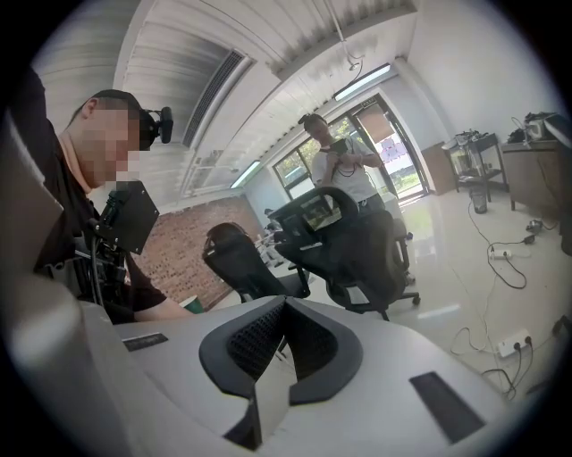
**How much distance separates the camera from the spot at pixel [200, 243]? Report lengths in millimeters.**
4410 millimeters

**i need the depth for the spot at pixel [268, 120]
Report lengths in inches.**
124.2 inches

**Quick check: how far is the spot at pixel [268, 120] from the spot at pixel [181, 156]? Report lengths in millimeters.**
2505 millimeters

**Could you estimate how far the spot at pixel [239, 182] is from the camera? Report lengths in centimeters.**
478.8 centimeters

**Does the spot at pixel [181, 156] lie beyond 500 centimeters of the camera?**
no

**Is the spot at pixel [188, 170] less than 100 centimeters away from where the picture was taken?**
no

